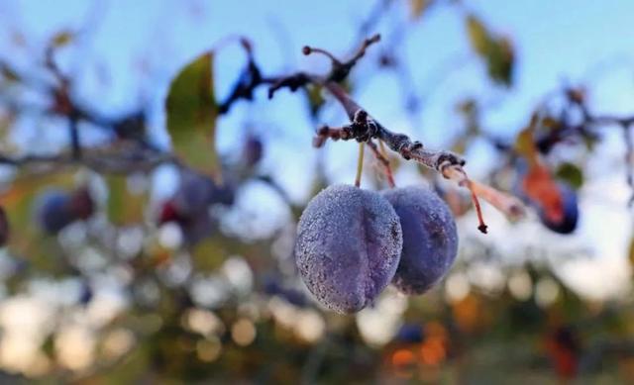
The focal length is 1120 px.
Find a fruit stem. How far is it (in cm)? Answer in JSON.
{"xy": [382, 161], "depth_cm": 30.1}
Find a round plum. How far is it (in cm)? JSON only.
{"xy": [348, 246], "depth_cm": 27.0}
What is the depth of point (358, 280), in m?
0.27
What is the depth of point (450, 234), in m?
0.30
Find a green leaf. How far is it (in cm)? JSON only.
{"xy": [194, 117], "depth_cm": 39.5}
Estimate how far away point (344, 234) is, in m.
0.27
